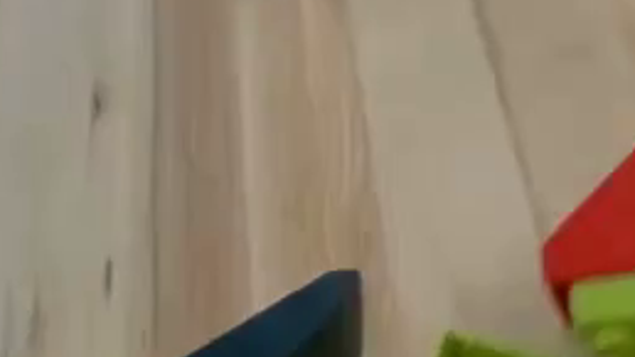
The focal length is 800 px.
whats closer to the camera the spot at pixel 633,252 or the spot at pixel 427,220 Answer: The spot at pixel 633,252.
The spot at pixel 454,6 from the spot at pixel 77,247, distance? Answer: About 5.9 inches.
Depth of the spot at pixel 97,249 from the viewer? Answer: About 11.3 inches.
